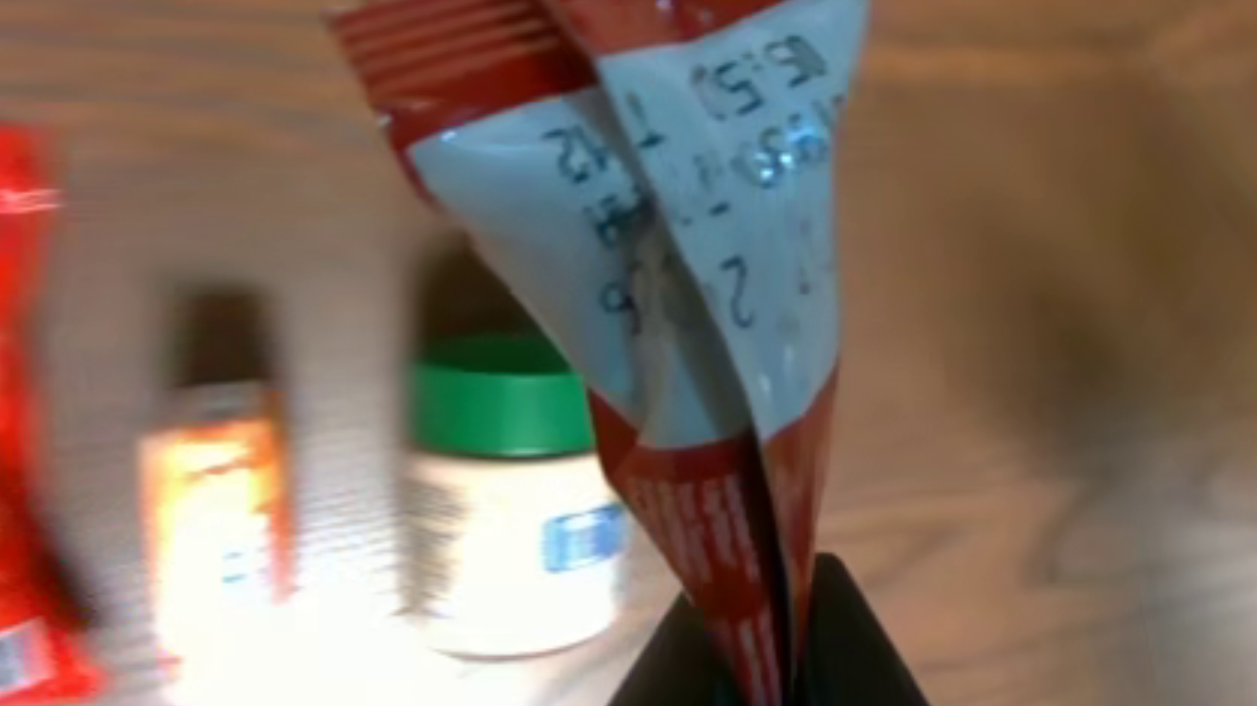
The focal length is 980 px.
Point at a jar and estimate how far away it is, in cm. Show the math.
Pixel: (515, 515)
Opposite edges: (515, 334), (515, 653)
Span in pixels = 653 − 334 = 319 px
True span ≈ 8.9 cm
Depth = focal length × true span / span in pixels = 980 × 8.9 / 319 = 27.3 cm
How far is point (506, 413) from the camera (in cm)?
26.4
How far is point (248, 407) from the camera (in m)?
0.272
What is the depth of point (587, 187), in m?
0.067
